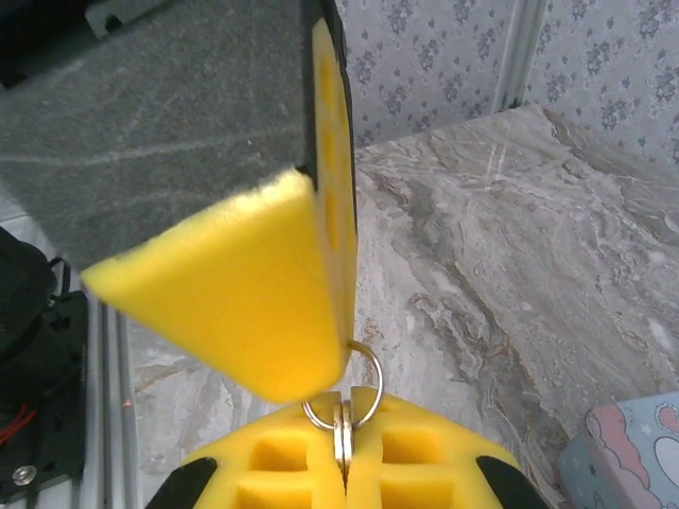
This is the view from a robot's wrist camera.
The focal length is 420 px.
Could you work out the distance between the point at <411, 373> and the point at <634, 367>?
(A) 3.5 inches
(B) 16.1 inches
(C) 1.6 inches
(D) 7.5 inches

(D)

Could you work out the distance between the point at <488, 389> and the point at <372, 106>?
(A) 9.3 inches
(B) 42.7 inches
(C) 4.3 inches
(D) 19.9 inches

(D)

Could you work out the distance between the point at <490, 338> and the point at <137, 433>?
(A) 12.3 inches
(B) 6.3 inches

(A)

